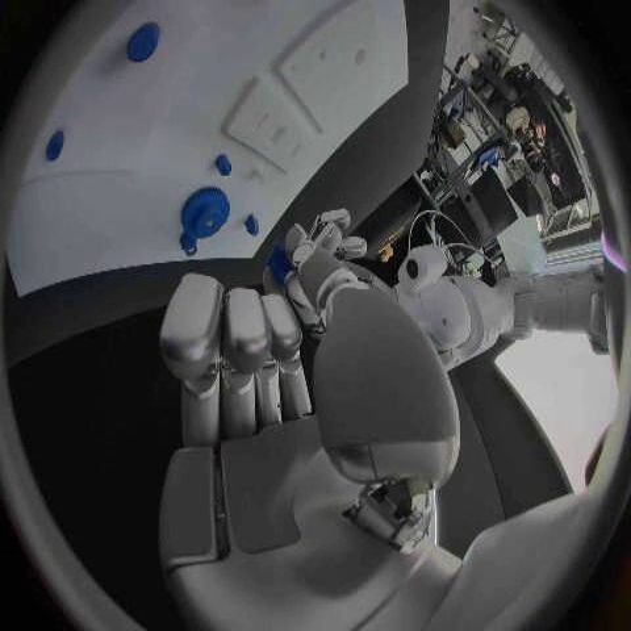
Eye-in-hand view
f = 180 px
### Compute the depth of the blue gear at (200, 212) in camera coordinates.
16.1 cm

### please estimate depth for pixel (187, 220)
15.9 cm

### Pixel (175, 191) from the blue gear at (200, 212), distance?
3.4 cm

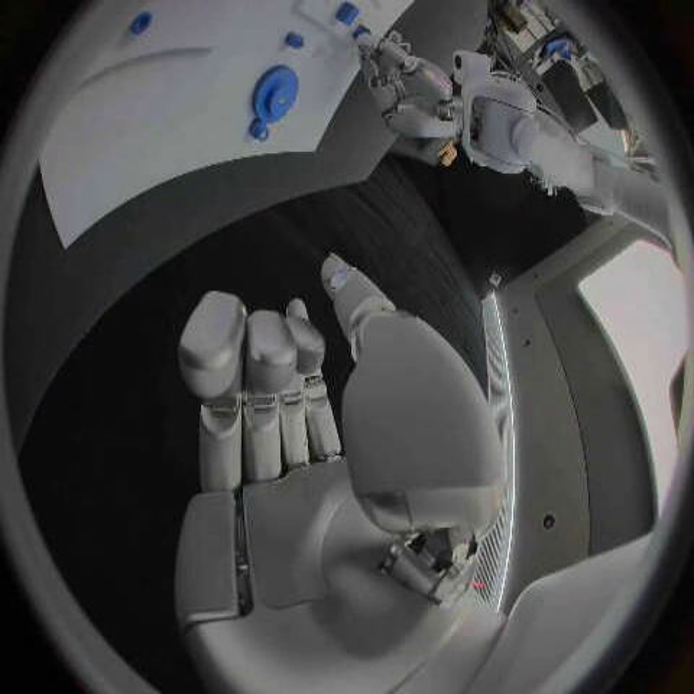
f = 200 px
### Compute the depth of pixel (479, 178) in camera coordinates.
176.2 cm

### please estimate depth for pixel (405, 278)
131.7 cm

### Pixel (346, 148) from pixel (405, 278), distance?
103.9 cm

